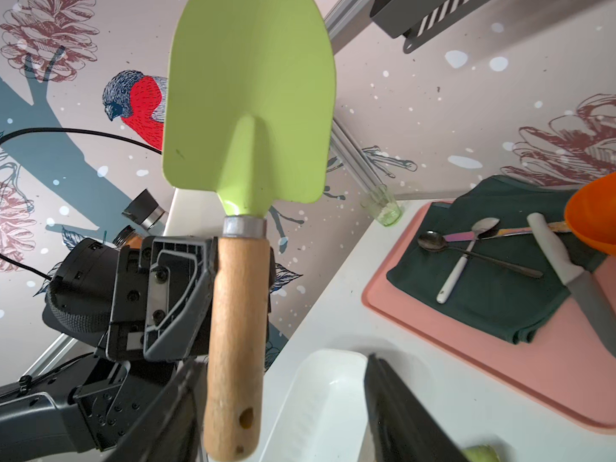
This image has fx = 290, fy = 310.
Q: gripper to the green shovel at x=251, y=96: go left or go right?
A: left
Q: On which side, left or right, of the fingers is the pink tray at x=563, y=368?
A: right
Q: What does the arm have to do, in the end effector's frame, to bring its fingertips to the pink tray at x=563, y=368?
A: 29.4 cm right, then 18.6 cm down, then 13.8 cm forward
